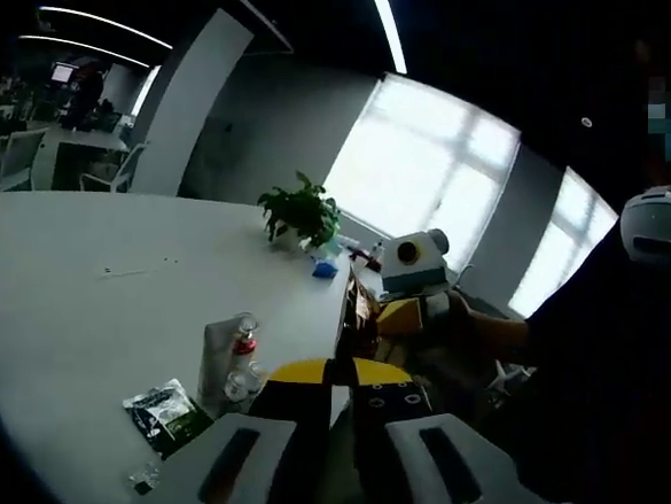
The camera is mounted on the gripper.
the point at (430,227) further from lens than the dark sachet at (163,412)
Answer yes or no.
Yes.

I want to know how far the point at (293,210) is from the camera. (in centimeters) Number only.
109.2

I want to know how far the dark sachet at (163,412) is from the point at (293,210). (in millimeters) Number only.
964

